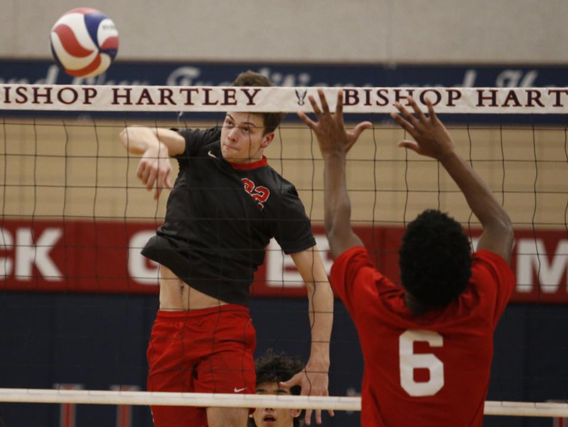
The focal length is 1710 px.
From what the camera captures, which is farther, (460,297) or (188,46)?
(188,46)

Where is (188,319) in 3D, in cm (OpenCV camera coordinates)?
(-47, 52, 848)

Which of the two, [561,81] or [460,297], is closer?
[460,297]

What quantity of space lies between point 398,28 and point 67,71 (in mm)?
6785

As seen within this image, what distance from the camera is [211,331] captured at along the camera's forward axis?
27.5 ft

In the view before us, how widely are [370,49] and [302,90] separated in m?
9.98

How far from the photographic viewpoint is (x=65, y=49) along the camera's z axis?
11.6 m

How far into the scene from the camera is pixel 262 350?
16.2 m

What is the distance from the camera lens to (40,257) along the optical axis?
16.9 m

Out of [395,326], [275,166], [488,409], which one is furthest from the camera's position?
[275,166]

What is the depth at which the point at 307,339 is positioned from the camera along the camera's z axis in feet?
52.5

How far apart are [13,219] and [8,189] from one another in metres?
1.08

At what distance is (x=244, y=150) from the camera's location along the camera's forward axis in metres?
8.50

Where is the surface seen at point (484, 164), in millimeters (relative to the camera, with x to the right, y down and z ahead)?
(1967, -477, 16799)

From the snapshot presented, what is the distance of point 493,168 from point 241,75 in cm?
847

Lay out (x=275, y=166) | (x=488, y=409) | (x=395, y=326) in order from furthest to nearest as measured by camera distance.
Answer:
(x=275, y=166)
(x=488, y=409)
(x=395, y=326)

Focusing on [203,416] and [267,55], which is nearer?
[203,416]

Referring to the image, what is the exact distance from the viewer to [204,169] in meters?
8.77

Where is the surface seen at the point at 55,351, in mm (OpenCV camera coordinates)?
(-2233, 1350, 16748)

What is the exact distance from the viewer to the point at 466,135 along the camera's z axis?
16.5m

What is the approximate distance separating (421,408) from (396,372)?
5.9 inches

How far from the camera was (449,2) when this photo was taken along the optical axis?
58.5ft

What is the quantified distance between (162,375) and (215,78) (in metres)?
9.22
